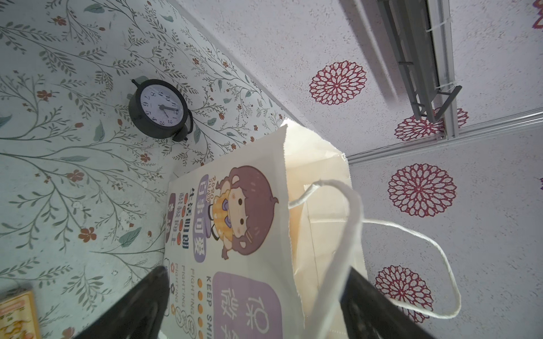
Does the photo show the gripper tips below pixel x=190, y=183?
yes
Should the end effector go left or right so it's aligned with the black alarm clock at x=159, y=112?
left
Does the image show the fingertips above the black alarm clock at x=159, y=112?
no
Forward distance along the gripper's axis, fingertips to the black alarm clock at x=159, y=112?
26.9 cm
